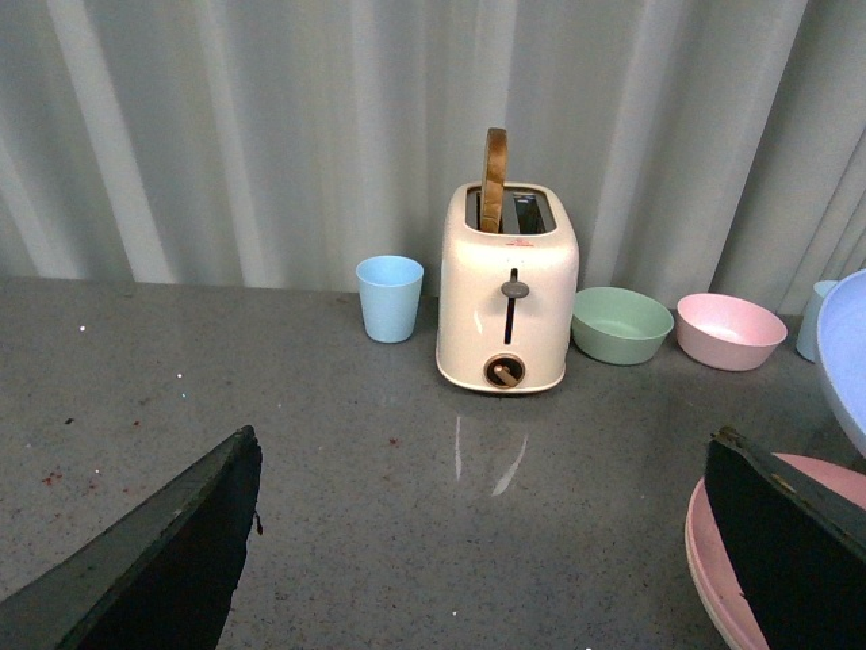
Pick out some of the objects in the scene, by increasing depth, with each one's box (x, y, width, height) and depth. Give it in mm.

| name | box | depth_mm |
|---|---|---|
| light blue plate | [817, 269, 49, 187] | 366 |
| cream toaster | [436, 173, 143, 220] | 483 |
| blue cup | [356, 256, 68, 87] | 602 |
| pink bowl | [677, 292, 111, 79] | 686 |
| green bowl | [571, 287, 103, 79] | 704 |

